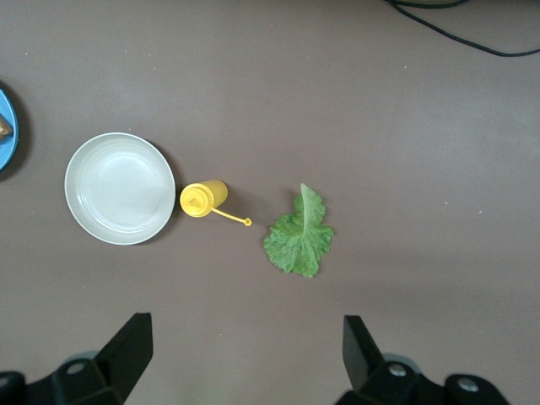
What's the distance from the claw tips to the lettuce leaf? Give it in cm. about 42.0 cm
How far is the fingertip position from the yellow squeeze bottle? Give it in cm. about 30.0 cm
